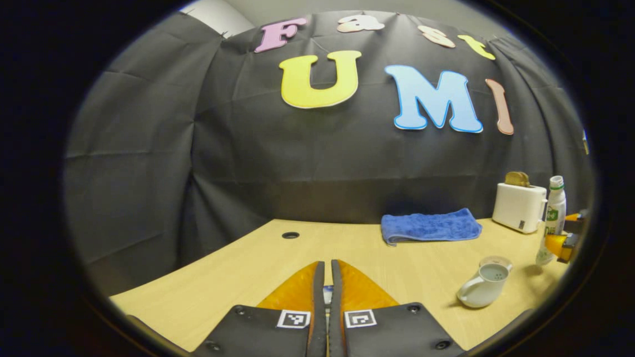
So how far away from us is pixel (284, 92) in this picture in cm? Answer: 63.4 cm
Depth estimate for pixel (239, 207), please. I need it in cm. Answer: 74.3 cm
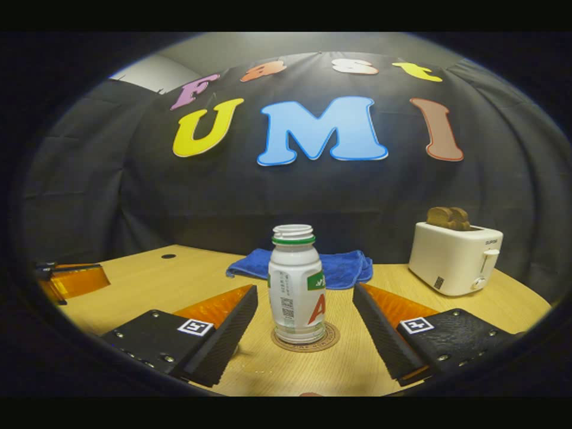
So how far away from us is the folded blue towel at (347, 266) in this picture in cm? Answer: 43.7 cm
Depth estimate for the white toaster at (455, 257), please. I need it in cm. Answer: 23.4 cm
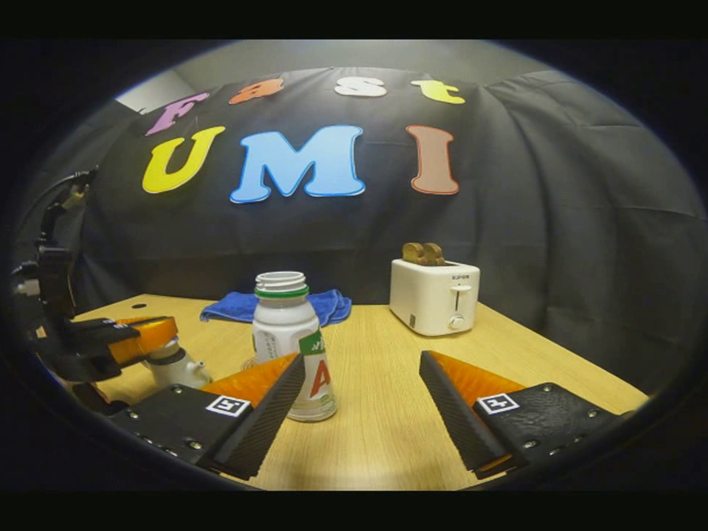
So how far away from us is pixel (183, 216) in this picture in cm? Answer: 65.6 cm
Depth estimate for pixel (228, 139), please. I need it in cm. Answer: 62.3 cm
